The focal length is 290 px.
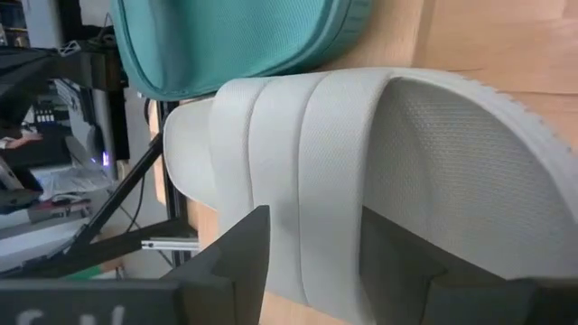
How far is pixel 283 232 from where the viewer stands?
0.112 metres

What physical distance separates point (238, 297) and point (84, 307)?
32 millimetres

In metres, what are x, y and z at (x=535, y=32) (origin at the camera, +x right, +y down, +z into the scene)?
(0.171, -0.091, 0.199)

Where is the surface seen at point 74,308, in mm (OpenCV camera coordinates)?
(-26, 17, 35)

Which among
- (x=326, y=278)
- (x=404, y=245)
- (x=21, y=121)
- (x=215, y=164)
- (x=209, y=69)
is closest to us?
(x=404, y=245)

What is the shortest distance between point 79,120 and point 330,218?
112.7 cm

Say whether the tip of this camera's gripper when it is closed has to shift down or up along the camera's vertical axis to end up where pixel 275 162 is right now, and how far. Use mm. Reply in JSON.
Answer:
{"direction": "up", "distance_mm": 19}

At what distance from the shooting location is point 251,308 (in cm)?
7.5

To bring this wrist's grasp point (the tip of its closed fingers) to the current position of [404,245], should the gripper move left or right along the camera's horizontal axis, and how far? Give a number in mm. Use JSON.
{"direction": "right", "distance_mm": 19}

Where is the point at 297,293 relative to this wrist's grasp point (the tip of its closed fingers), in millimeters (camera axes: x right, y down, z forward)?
(-6, 33, 7)

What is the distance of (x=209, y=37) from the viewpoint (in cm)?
18.4

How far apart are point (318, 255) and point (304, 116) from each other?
50 millimetres

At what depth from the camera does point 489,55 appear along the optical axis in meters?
0.220

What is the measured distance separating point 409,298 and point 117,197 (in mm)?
624

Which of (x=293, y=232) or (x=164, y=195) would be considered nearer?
(x=293, y=232)

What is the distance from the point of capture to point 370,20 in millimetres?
129

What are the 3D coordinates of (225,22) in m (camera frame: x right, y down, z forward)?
(-0.035, -0.082, 0.169)

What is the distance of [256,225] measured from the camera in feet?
0.283

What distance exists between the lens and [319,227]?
0.103m

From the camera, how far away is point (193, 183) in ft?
0.726

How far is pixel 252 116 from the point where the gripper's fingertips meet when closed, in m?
0.045

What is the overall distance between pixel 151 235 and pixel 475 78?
2.109 ft

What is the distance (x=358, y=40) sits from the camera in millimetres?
134

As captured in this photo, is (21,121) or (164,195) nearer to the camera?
(21,121)

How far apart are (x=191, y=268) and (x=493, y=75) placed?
0.837 feet

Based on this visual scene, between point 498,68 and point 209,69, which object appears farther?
point 498,68

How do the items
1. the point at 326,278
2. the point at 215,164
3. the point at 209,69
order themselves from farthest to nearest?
the point at 209,69 → the point at 215,164 → the point at 326,278
